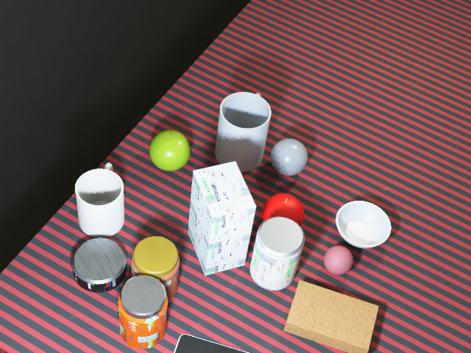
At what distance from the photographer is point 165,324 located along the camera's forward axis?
3.753 ft

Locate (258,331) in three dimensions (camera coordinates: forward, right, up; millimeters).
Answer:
(1197, 36, -241)

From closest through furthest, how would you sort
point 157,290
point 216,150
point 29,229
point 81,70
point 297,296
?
point 157,290, point 297,296, point 216,150, point 81,70, point 29,229

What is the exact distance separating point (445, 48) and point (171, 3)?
2.174 feet

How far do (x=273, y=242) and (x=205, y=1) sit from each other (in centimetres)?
106.9

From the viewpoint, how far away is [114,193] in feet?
4.23

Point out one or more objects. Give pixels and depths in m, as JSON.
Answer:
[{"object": "can", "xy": [277, 253], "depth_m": 1.159}]

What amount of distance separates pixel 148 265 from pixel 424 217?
522 millimetres

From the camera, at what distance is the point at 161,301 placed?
1.09 meters

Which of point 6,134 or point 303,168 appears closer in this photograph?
point 303,168

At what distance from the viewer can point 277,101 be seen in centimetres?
150.9

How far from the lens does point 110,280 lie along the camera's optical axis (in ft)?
3.90

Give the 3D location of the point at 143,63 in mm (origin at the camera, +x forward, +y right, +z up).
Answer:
(1891, -225, 277)

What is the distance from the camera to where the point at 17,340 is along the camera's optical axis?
114.9 cm

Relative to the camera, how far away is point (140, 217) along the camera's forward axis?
1.31 metres

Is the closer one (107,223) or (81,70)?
(107,223)

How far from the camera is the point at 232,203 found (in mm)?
1136

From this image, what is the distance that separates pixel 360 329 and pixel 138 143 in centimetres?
52.5
